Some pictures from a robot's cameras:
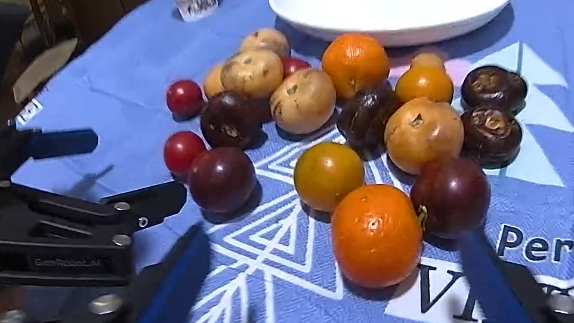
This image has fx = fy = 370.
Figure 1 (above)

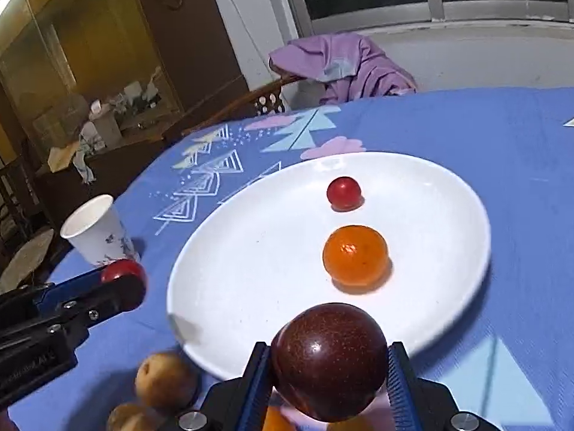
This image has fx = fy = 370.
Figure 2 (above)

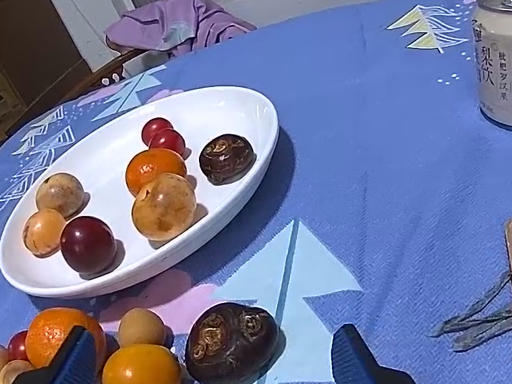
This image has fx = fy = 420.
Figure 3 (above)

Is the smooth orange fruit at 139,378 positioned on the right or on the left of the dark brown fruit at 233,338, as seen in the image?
Left
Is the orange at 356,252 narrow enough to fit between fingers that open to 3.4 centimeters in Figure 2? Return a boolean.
False
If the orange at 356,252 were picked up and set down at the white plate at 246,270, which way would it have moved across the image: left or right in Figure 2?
Left
